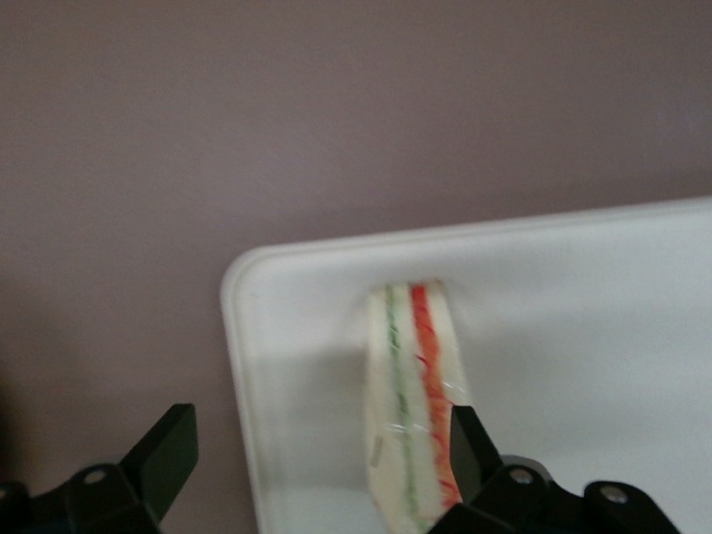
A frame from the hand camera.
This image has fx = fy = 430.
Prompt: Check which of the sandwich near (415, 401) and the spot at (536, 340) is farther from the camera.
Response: The spot at (536, 340).

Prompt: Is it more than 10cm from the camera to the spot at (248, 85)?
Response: Yep.

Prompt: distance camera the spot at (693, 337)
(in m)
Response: ~0.301m.

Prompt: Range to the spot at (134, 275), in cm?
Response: ~29.4cm.

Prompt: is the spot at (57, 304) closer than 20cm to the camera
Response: Nope.

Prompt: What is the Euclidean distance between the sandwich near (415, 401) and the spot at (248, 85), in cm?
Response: ~22.2cm.

